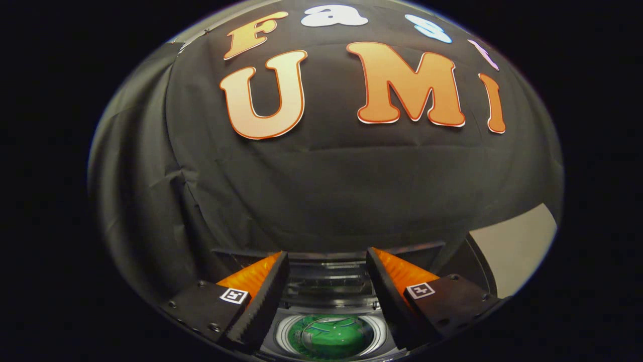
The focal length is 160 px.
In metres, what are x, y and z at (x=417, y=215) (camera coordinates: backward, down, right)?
(-0.506, 0.131, 0.328)

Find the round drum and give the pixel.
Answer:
(284, 334)

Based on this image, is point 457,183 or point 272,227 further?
point 272,227

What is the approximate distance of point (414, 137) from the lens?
39.4 cm

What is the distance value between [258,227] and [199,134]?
0.514m

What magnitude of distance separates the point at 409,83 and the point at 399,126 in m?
0.158

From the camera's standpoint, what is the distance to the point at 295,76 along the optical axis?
0.349m

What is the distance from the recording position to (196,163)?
18.75 inches

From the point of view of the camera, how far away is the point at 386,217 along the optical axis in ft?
1.721

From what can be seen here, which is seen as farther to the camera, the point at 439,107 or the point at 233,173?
the point at 233,173

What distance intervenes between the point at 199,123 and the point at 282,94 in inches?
14.64

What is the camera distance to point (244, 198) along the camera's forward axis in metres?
0.579

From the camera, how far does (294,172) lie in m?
0.496

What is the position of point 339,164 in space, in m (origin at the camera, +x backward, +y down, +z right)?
(-0.464, -0.064, 0.040)

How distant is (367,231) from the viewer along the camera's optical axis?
56.0 cm

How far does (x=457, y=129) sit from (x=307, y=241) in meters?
0.734

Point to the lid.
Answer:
[331, 281]

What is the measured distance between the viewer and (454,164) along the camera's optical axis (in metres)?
0.406

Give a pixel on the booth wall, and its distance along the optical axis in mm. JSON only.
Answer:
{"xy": [321, 191], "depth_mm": 512}

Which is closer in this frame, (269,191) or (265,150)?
(265,150)
